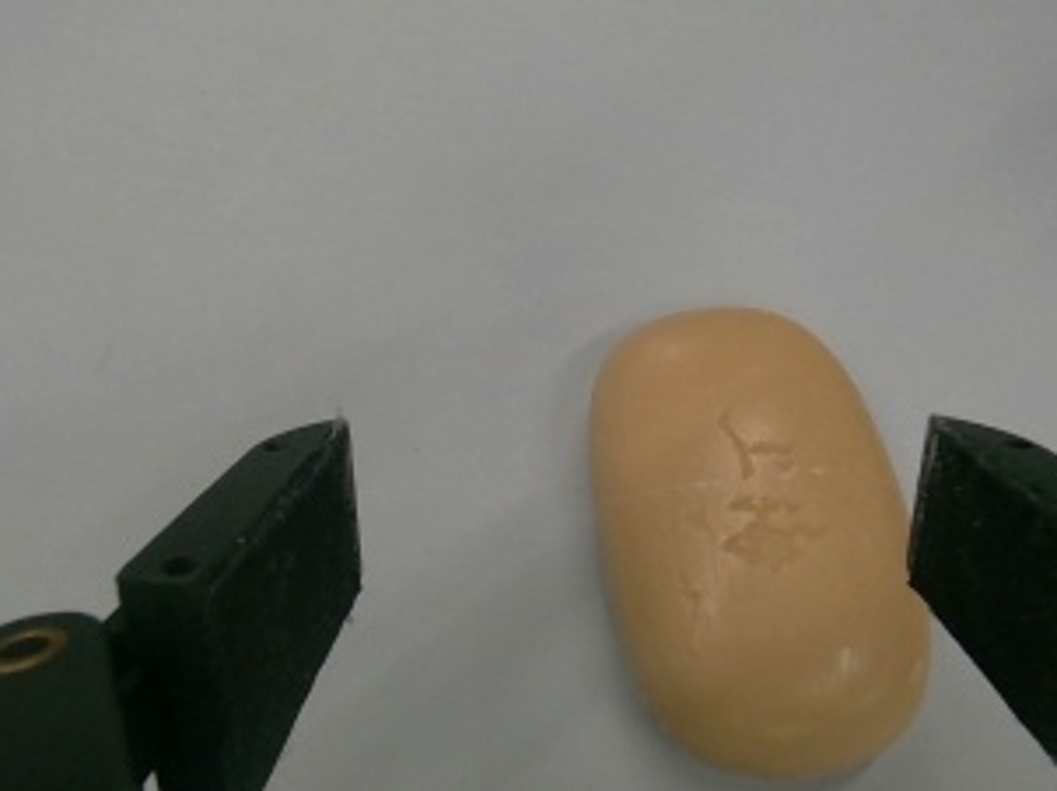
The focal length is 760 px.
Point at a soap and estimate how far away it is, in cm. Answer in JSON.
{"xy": [761, 540], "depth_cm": 13.2}
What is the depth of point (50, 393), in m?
0.18
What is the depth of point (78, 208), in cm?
20.1
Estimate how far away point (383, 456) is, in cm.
16.7
